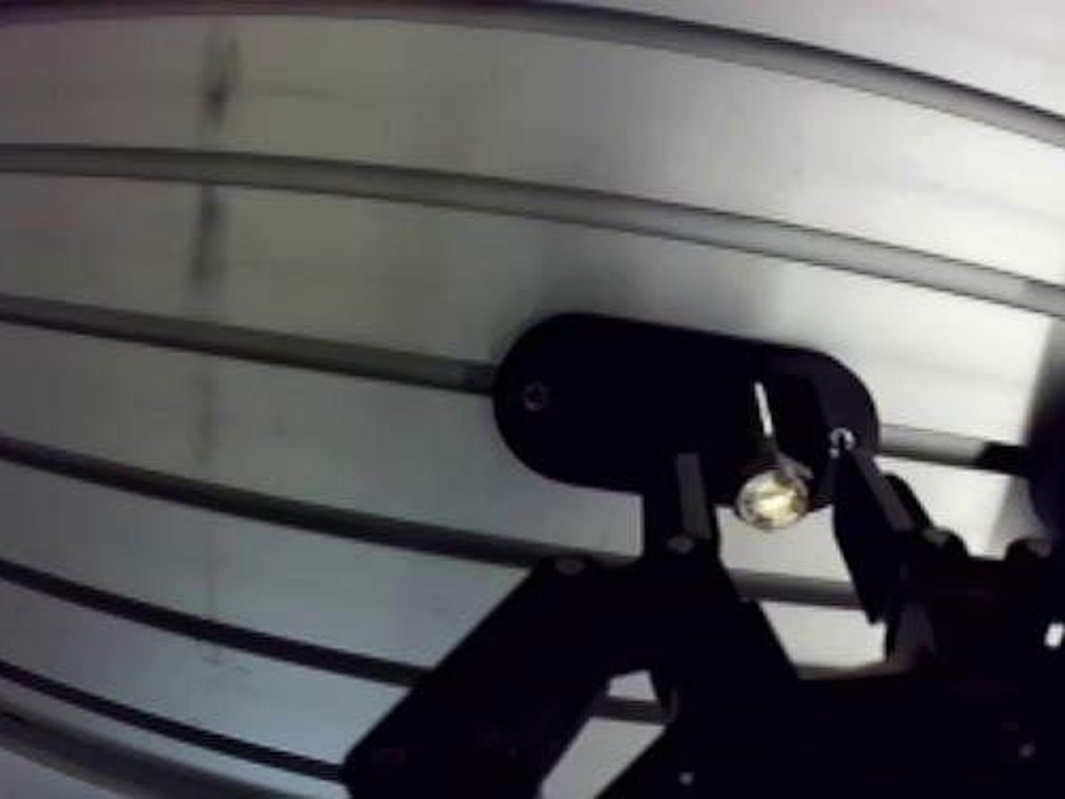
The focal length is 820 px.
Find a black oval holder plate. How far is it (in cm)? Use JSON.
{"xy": [623, 392], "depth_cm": 21.1}
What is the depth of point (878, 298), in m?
0.217
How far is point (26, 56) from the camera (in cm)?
19.1
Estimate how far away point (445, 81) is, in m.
0.200
